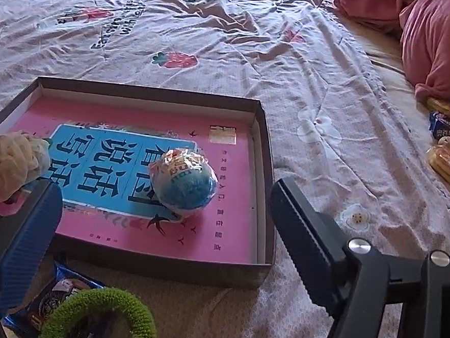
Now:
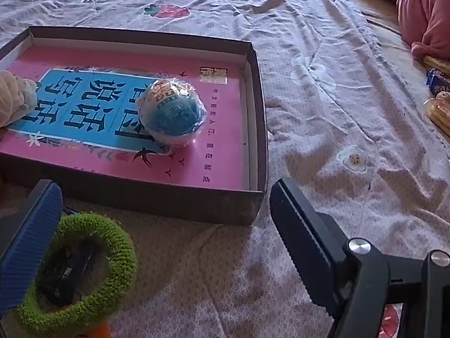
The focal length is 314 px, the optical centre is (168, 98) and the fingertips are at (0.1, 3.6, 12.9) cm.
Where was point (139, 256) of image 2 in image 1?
[156, 320]
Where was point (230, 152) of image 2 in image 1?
[240, 220]
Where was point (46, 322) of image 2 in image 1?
out of view
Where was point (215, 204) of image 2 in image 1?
[225, 272]
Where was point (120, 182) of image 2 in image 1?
[136, 254]
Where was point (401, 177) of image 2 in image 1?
[401, 233]
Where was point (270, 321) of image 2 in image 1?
out of view
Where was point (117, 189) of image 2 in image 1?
[132, 258]
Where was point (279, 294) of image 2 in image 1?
out of view
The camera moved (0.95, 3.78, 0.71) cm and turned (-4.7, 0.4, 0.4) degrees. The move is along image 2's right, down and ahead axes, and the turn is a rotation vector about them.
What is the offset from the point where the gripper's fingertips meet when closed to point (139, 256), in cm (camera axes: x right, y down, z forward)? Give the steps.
In image 1: (156, 320)
Lens distortion: too large to triangulate
Depth ≈ 18.6 cm
Right of the camera ≈ -1.9 cm
Down from the camera ≈ 10.2 cm
Offset = (right, down, depth) - fingertips = (-1.9, 10.2, 18.6) - (0.1, 3.6, 12.9) = (-2.0, 6.6, 5.7) cm
Between the fingers? no
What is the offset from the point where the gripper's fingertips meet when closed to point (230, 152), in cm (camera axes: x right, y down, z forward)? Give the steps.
In image 1: (240, 220)
Lens distortion: too large to triangulate
Depth ≈ 25.2 cm
Right of the camera = (x - centre x) * depth / focal length = (230 - 168) * 25.2 / 314 = 5.0 cm
Down from the camera = (y - centre y) * depth / focal length = (152 - 98) * 25.2 / 314 = 4.3 cm
Offset = (right, down, depth) - fingertips = (5.0, 4.3, 25.2) - (0.1, 3.6, 12.9) = (4.9, 0.7, 12.3) cm
Between the fingers? no
